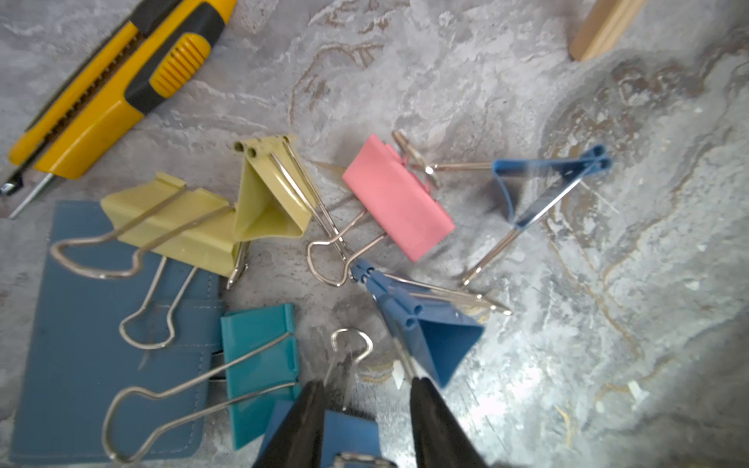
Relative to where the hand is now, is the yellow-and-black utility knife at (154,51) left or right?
Left, as far as I can tell.

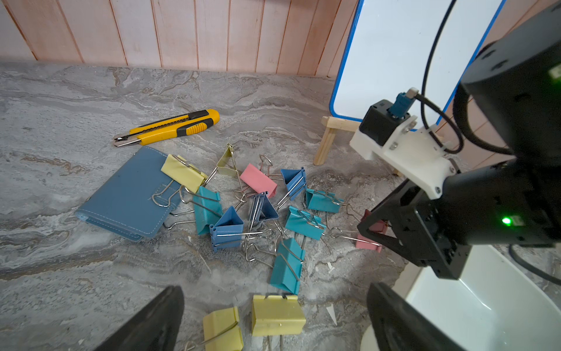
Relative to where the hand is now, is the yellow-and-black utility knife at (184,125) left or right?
Left, as far as I can tell.

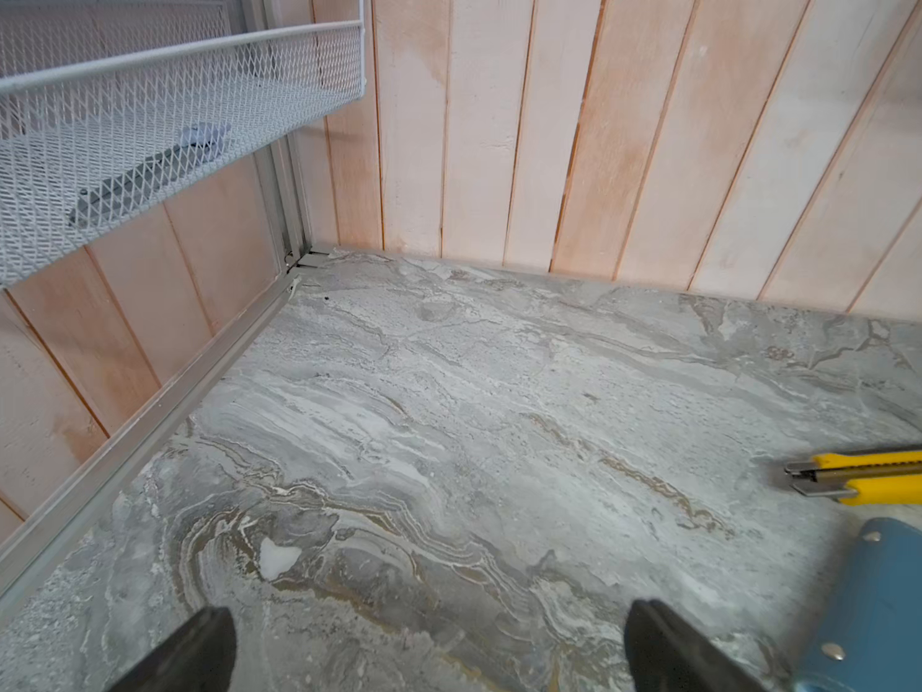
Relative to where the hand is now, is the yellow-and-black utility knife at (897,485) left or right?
Right, as far as I can tell.

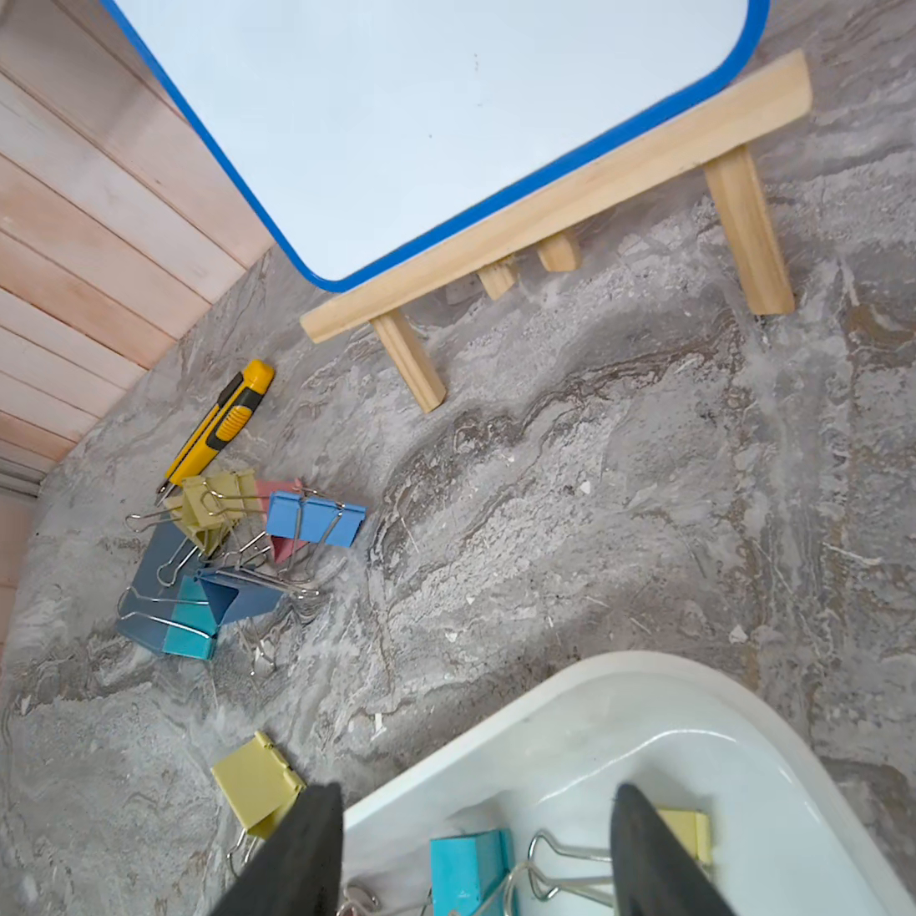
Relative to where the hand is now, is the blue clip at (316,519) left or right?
Left, as far as I can tell.

